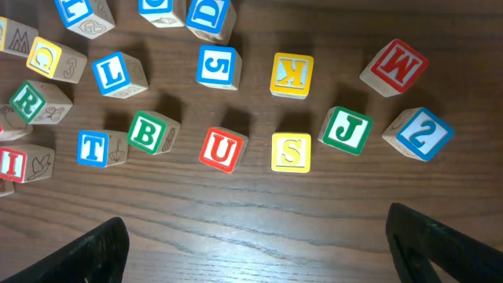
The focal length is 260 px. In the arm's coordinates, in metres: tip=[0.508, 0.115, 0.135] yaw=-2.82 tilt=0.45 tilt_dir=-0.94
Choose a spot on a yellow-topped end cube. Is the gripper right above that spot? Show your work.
Yellow-topped end cube: at (291, 157)
Going straight down, the gripper lands at: (271, 179)
Offset right in the image ~ 0.017 m
Offset up in the image ~ 0.022 m
Image right, in the arm's axes = (cos(yaw), sin(yaw)) = (cos(-2.82), sin(-2.82)) = (-0.949, -0.316)
Image up, in the arm's axes = (-sin(yaw), cos(yaw)) = (0.316, -0.949)
Move = offset right * image right + offset up * image up = 0.017 * (-0.949, -0.316) + 0.022 * (0.316, -0.949) = (-0.009, -0.026) m
New position = tip + move = (0.508, 0.115) + (-0.009, -0.026) = (0.499, 0.089) m
Distance to move = sqrt((-0.009)**2 + (-0.026)**2) = 0.028 m
Lined up (within 0.02 m)? 0.028 >= 0.02, so no
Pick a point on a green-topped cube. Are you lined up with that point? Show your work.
Green-topped cube: at (344, 132)
Going straight down, the gripper lands at: (271, 179)
Offset right in the image ~ 0.056 m
Offset up in the image ~ 0.042 m
Image right, in the arm's axes = (cos(yaw), sin(yaw)) = (cos(-2.82), sin(-2.82)) = (-0.949, -0.316)
Image up, in the arm's axes = (-sin(yaw), cos(yaw)) = (0.316, -0.949)
Move = offset right * image right + offset up * image up = 0.056 * (-0.949, -0.316) + 0.042 * (0.316, -0.949) = (-0.040, -0.058) m
New position = tip + move = (0.508, 0.115) + (-0.040, -0.058) = (0.468, 0.057) m
Distance to move = sqrt((-0.040)**2 + (-0.058)**2) = 0.070 m
Lined up (within 0.02 m)? 0.070 >= 0.02, so no
